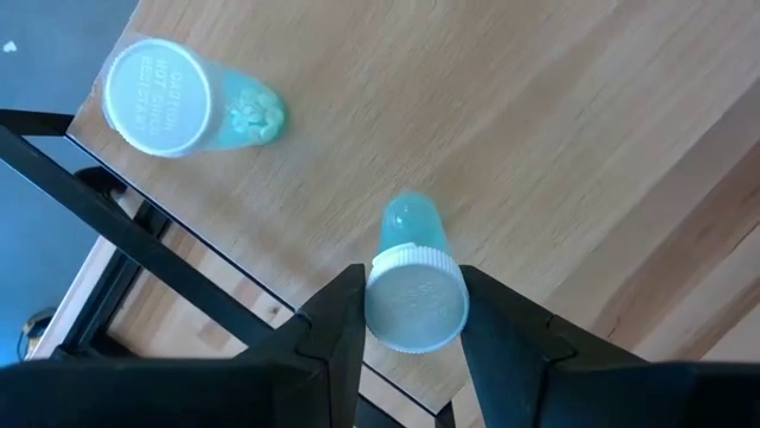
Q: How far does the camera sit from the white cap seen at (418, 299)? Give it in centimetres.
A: About 8.7 cm from the camera.
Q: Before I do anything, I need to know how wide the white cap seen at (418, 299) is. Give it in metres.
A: It's about 0.023 m across.
